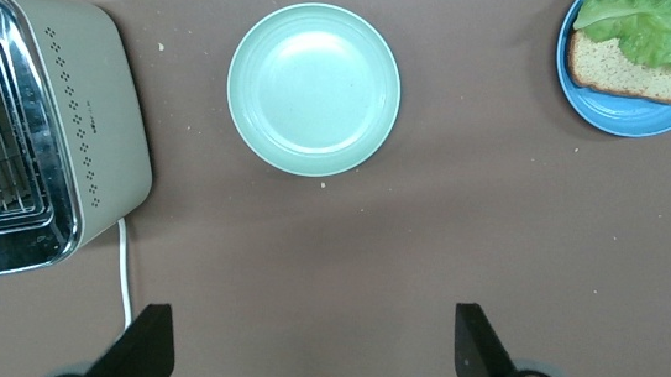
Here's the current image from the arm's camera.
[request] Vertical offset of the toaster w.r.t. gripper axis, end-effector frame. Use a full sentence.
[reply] In the gripper frame, the vertical correction needed to align with the toaster is 2.9 inches up.
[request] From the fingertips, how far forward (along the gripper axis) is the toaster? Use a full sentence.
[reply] The remaining forward travel before the fingers are even with the toaster is 9.3 inches.
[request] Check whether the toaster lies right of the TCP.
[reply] No.
